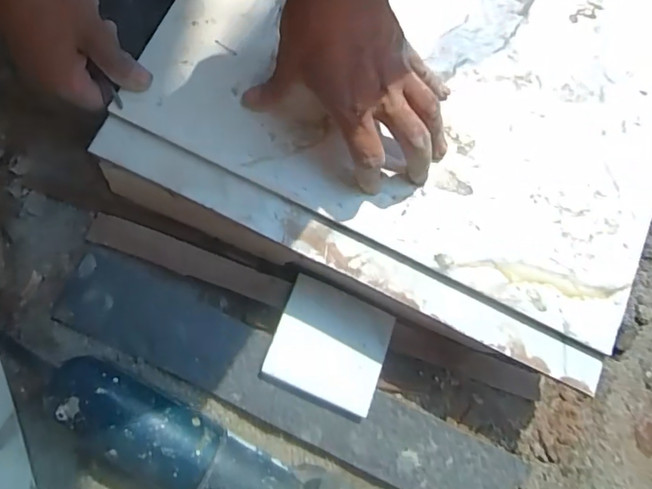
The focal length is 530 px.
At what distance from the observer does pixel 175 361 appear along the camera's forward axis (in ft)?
1.366

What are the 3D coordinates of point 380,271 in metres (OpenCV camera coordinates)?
(0.038, 0.018, 0.389)

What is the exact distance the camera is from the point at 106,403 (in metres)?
0.341

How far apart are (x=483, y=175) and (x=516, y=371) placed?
177mm

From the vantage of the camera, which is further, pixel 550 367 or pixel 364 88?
pixel 550 367

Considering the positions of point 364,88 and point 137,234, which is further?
point 137,234

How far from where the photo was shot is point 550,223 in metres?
0.412

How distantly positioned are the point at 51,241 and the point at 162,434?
0.605 feet

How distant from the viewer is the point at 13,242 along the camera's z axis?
403 mm

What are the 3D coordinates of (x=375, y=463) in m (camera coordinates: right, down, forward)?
(0.036, 0.169, 0.437)

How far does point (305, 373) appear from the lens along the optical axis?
0.428 meters

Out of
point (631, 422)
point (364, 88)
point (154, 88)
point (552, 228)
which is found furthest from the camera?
point (631, 422)

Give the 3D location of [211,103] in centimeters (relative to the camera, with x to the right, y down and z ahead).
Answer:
(-8.7, -10.6, 38.1)

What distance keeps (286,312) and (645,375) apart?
1.072 ft

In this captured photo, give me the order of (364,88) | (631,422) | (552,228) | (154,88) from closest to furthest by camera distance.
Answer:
(364,88)
(154,88)
(552,228)
(631,422)

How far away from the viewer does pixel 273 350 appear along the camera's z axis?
42.7 centimetres

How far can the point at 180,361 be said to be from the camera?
41.7 centimetres

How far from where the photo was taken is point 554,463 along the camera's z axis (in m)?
0.471

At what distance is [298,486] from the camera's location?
0.369 meters

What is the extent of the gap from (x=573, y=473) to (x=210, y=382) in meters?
0.301

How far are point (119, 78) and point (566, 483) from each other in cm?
47.0

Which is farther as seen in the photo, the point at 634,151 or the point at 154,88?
the point at 634,151

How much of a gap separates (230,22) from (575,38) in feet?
0.923
